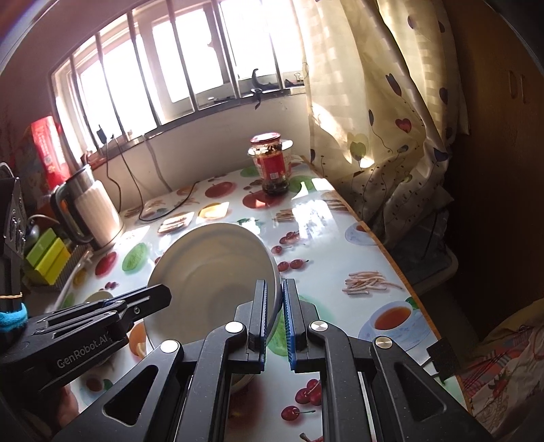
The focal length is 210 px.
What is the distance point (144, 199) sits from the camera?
0.680m

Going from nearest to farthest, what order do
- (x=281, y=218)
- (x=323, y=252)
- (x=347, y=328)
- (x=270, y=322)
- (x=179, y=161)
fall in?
(x=270, y=322) < (x=347, y=328) < (x=323, y=252) < (x=281, y=218) < (x=179, y=161)

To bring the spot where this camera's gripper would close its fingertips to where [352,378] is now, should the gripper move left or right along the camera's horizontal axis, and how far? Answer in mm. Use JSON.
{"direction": "right", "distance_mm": 23}

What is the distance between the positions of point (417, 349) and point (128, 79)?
958mm

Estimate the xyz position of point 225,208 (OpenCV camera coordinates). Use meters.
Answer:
(-0.108, -0.053, 0.478)

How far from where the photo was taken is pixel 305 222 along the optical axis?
1.243 feet

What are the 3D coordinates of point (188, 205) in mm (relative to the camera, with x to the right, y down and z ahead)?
(-227, -70, 536)

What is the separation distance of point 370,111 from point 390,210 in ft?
0.897

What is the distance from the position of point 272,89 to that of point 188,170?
0.391 m

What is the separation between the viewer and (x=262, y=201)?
46.7 centimetres

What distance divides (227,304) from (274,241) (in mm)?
210

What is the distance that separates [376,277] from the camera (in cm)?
25.6

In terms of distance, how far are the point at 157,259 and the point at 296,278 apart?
287mm

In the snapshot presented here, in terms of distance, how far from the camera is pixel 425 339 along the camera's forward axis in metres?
0.171

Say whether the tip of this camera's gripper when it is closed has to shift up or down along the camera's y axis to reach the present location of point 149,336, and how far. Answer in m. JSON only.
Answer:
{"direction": "down", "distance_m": 0.039}

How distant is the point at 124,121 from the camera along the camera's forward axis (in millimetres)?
521

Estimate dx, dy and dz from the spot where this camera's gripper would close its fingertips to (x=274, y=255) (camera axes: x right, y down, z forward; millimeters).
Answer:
(4, 2, 203)

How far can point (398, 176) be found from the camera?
479mm

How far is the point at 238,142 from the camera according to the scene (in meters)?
0.628

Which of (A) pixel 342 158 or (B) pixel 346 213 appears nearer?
(B) pixel 346 213

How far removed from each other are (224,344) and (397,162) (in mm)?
580

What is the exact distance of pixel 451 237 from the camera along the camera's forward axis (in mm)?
614

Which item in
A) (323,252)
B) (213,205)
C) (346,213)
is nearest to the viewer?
(323,252)

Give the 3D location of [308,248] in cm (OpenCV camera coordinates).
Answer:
(5.8, 2.7, 32.8)

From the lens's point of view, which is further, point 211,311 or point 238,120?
point 238,120

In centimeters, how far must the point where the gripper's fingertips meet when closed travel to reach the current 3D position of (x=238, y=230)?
4.9

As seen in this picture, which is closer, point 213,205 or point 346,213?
point 346,213
